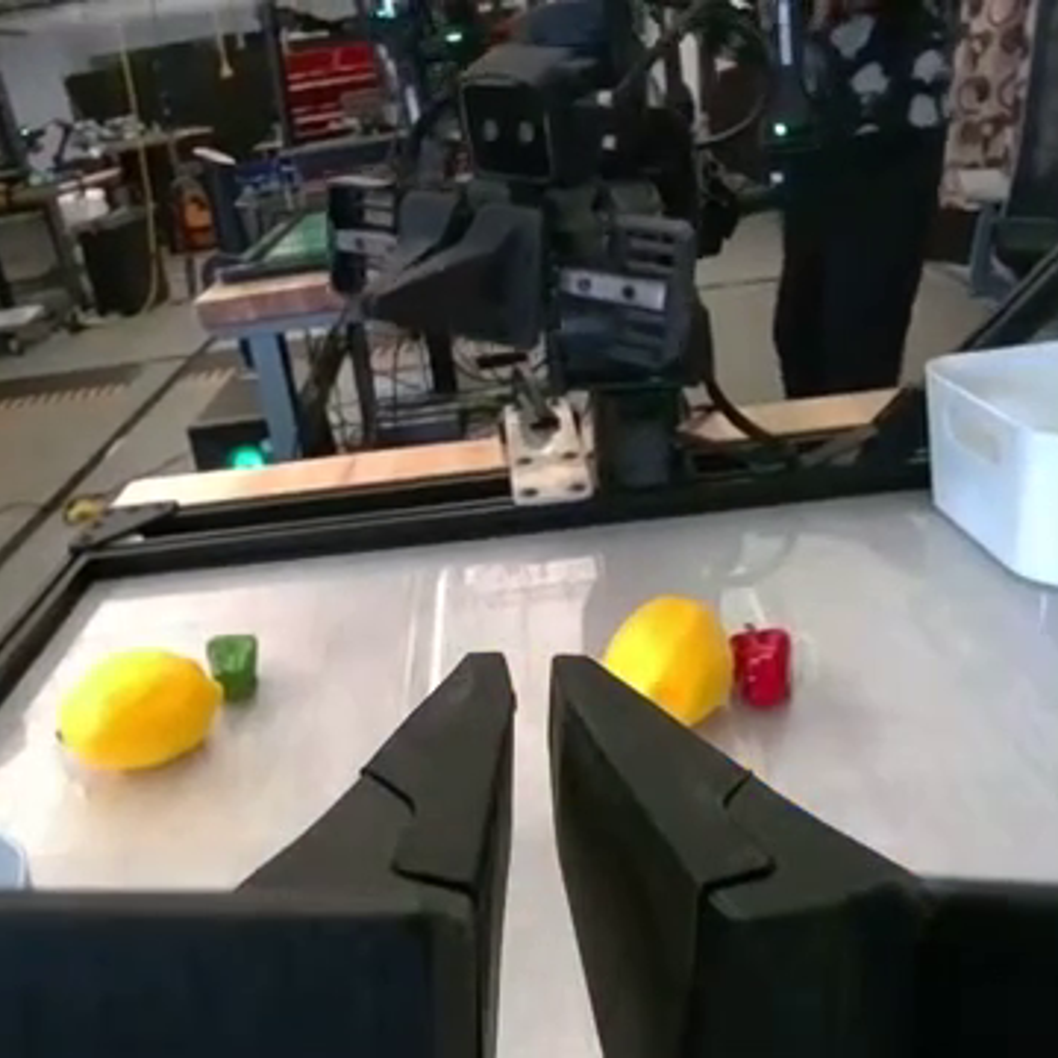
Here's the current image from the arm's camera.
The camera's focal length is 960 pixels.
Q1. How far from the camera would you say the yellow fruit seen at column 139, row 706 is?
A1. It's 41.5 cm away.

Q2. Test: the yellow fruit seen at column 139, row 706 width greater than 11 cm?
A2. no

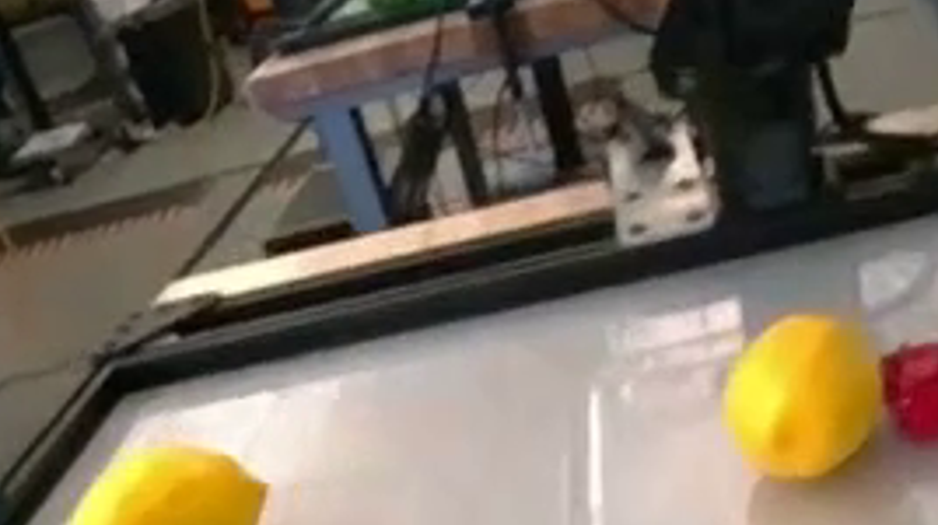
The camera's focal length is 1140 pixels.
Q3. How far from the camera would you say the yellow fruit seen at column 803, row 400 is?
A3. It's 36.4 cm away.

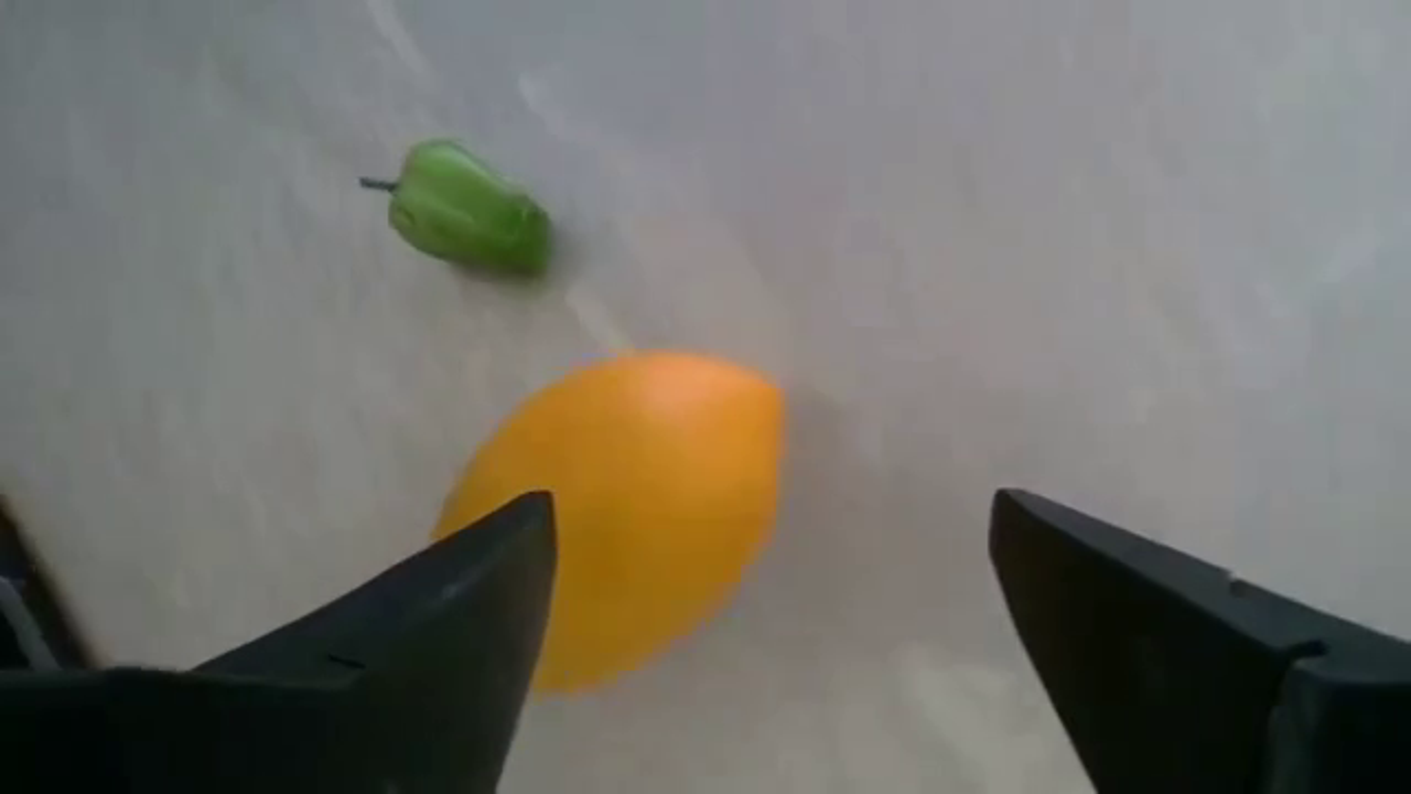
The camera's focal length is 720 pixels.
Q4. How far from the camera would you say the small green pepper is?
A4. It's 16.3 cm away.

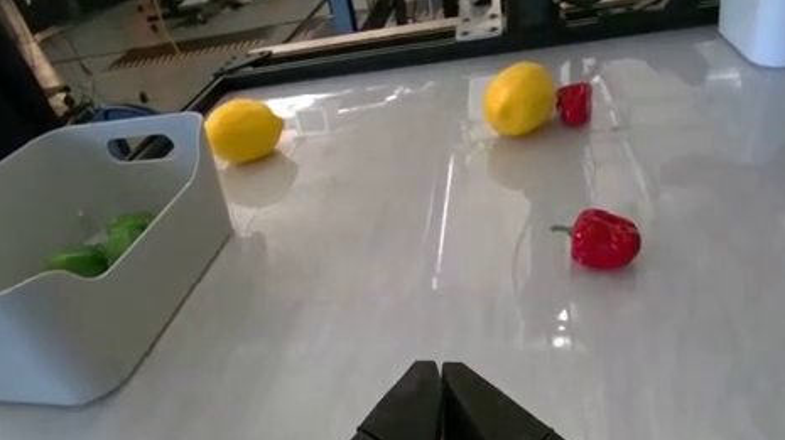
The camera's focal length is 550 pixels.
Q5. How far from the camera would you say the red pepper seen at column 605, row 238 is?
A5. It's 28.0 cm away.

